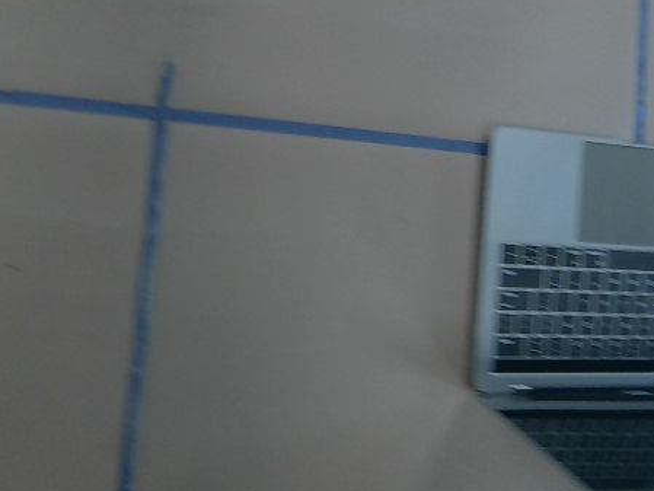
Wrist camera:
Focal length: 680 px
1. How far into the scene is point <281, 431>, counting from the camera?
A. 52 in
B. 85 in
C. 32 in
D. 20 in
D. 20 in
2. What's the camera's distance to point <3, 401>?
A. 11 in
B. 18 in
B. 18 in
3. What distance separates point <217, 321> from the camera?
A. 5 in
B. 10 in
C. 19 in
C. 19 in
4. Looking at this photo, what's the depth of point <574, 77>?
A. 73 in
B. 23 in
C. 40 in
B. 23 in
5. distance camera point <12, 198>
A. 18 in
B. 51 in
C. 25 in
D. 36 in
A. 18 in
6. Could you work out the distance between point <194, 325> and point <12, 198>?
A. 11 in
B. 6 in
B. 6 in
